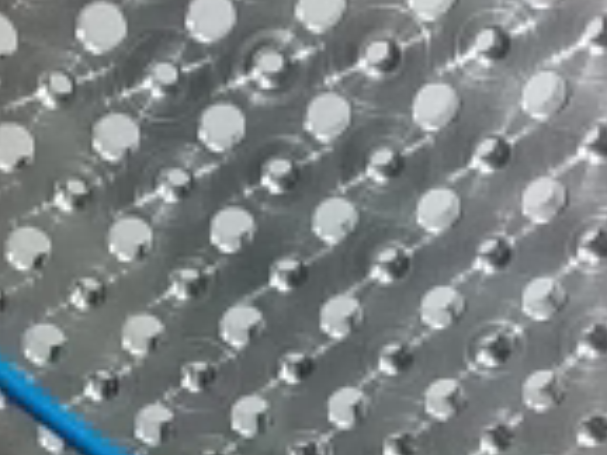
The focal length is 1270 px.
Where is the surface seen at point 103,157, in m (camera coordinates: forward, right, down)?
(0.242, -0.038, -0.013)

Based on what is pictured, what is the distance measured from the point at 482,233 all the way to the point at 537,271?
0.046 ft

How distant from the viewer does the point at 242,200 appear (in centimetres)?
24.6

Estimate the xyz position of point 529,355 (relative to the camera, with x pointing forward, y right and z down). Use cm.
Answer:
(26.0, 4.6, 2.6)

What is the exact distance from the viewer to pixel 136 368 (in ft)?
0.833

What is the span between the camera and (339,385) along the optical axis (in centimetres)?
25.9

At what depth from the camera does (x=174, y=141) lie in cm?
24.2

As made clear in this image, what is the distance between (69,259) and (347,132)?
5.9cm

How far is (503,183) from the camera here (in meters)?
0.250

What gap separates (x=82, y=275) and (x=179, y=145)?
1.27 inches

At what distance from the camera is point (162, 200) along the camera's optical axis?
245 mm

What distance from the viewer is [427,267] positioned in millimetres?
253

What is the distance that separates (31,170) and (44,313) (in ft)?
0.095

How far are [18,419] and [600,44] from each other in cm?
13.5

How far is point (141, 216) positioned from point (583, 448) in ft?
0.344

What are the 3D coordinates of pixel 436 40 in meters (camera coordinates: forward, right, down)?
(0.241, 0.024, -0.034)

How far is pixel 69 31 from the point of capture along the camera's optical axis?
235 mm

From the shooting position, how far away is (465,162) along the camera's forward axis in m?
0.248
